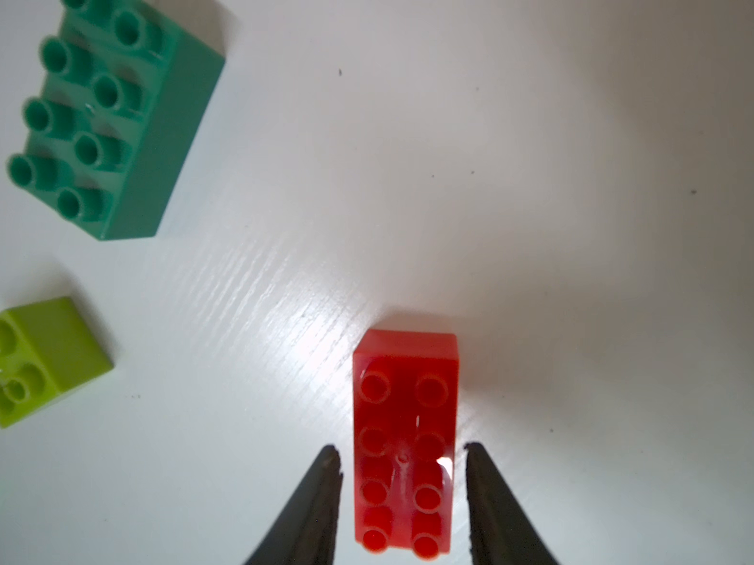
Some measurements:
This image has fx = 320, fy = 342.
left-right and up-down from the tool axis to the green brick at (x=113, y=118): Left 8.3 cm, up 8.6 cm
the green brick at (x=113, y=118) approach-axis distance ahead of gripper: 4.2 cm
